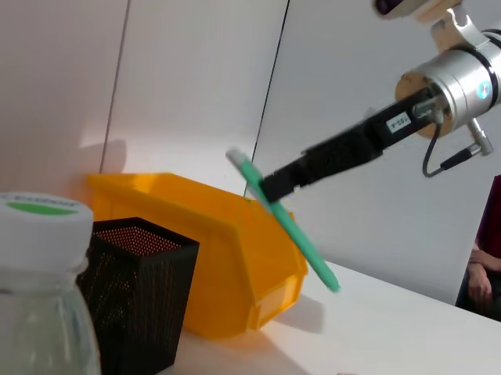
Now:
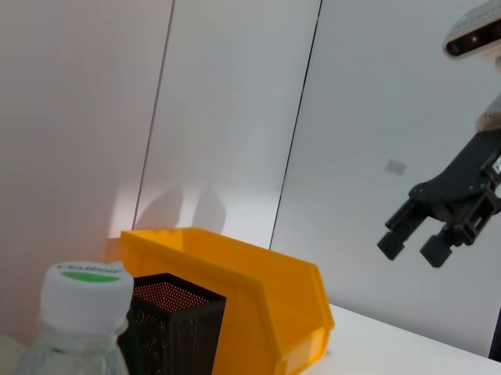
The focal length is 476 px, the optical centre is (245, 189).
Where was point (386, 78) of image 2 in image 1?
[367, 21]
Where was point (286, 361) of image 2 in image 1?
[260, 306]
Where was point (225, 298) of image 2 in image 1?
[197, 243]
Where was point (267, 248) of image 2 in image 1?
[241, 194]
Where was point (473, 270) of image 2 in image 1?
[445, 219]
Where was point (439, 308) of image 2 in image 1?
[409, 256]
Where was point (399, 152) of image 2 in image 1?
[377, 100]
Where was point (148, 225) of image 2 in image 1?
[117, 170]
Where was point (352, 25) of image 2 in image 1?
out of view
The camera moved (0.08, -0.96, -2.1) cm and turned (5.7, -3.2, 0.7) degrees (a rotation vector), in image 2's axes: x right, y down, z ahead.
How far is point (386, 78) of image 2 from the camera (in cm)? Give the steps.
Same point in image 1: (367, 21)
Lens distortion: small
With the camera's turn undone = (367, 21) rotated by (-5.7, 3.2, -0.7) degrees = (390, 69)
Parallax in y = 69 - 78 = -9 px, too small to triangulate
Estimated depth ~ 84.0 cm
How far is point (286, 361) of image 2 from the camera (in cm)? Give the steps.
Same point in image 1: (260, 306)
Lens distortion: small
With the camera's turn undone = (260, 306) rotated by (-5.7, 3.2, -0.7) degrees = (289, 358)
Parallax in x = 289 - 286 = 3 px, too small to triangulate
Estimated depth ~ 43.8 cm
